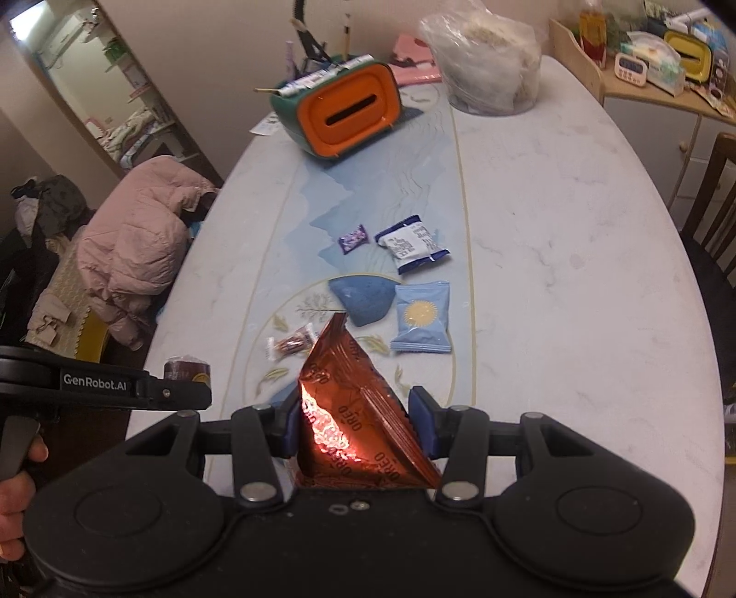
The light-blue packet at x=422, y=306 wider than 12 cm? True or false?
false
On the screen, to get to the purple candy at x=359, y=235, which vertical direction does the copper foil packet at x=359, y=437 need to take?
up
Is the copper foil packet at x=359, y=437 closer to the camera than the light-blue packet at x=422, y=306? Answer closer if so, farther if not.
closer
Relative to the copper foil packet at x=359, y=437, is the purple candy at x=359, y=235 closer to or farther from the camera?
farther
